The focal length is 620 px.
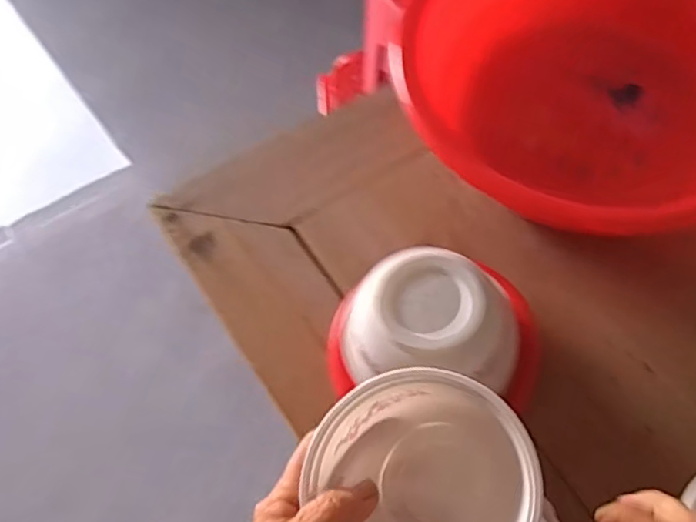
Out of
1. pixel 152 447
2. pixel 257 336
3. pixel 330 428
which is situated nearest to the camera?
pixel 330 428

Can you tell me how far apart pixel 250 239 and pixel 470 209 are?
0.17 m

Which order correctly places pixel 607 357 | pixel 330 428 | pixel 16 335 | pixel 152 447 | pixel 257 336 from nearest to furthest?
pixel 330 428
pixel 607 357
pixel 257 336
pixel 152 447
pixel 16 335

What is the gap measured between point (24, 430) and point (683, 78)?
141.7 centimetres

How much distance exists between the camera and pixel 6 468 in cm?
139.9

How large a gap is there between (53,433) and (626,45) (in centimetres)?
135.0

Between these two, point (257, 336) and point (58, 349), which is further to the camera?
point (58, 349)

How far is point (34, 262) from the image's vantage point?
1633 mm

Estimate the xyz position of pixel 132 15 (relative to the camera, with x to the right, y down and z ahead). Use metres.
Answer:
(-0.630, -0.749, 2.208)

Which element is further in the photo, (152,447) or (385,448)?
(152,447)

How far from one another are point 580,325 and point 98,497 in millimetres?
1202

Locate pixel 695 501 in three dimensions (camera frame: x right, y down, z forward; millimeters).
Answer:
(198, 138, 308)

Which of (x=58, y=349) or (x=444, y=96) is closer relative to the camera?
(x=444, y=96)

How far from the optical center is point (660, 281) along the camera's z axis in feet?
1.40

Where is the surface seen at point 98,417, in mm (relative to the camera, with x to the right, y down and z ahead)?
(-502, 339, 1425)

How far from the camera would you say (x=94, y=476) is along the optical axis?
1.37 m

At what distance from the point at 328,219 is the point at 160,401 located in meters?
1.05

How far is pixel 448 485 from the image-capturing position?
1.057 ft

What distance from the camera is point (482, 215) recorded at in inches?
19.53

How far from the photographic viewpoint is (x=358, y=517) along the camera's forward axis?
0.954 feet

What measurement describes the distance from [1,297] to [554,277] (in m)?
1.48

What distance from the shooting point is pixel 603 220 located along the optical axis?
0.40m

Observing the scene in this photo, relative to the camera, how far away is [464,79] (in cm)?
51.4
